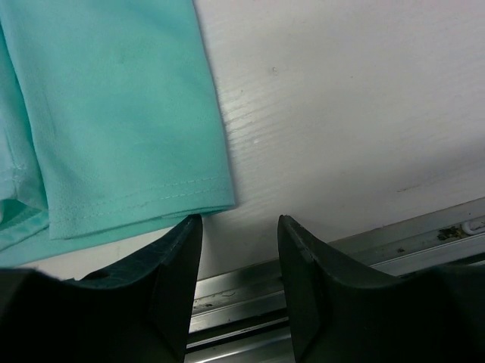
Prompt: What is the lateral distance, with direction, from the gripper tips to the teal cloth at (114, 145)? Round it. Don't use digits.
Response: Left by six centimetres.

Prompt: Ignoring left-right and up-down, how far ahead of the fingers along the gripper's pointing direction is the teal cloth? Round it. Don't use digits.
Response: Three centimetres.

